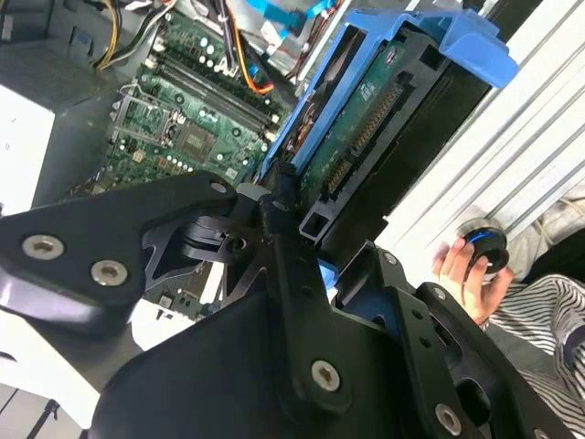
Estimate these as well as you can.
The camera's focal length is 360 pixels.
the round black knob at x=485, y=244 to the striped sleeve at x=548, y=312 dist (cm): 48.6
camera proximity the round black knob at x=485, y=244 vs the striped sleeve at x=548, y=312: round black knob
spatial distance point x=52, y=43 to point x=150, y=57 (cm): 10.4
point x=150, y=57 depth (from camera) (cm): 39.0
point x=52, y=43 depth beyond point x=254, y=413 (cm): 32.5
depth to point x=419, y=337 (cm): 8.5
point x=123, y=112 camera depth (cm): 40.7
